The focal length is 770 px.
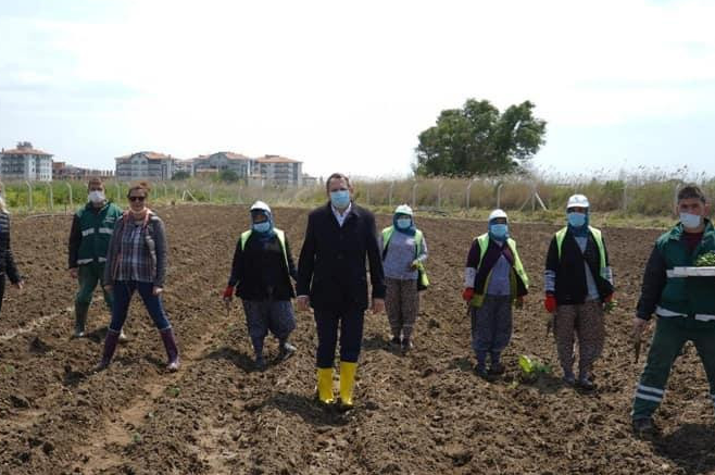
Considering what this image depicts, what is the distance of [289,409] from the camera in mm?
6605

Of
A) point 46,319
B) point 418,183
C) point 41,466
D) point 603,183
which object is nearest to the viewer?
point 41,466

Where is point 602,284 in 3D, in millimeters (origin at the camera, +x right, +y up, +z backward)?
(2311, -441, -7379)

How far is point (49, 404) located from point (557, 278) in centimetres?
482

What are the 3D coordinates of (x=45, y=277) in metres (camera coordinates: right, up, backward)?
(-5.48, -0.71, -13.37)

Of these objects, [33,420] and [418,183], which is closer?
[33,420]

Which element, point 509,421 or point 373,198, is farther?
point 373,198

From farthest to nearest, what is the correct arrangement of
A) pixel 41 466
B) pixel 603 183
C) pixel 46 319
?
pixel 603 183 > pixel 46 319 > pixel 41 466

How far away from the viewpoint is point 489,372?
320 inches

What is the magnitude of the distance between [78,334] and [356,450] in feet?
15.8

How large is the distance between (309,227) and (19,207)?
28.5 metres

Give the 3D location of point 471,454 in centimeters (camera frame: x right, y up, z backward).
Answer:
(85, -163, -582)

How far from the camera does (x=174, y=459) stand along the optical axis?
552 centimetres

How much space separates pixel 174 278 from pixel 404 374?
7.06 metres

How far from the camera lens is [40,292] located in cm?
1199

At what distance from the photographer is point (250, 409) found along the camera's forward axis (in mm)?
6866

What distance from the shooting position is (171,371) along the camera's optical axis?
26.5ft

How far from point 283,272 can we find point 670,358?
392cm

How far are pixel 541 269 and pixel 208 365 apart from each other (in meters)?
10.1

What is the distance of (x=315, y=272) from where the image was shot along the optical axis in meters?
6.53

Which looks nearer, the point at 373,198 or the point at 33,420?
the point at 33,420

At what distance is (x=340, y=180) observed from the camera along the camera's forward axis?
641 cm

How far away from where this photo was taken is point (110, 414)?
6584 millimetres
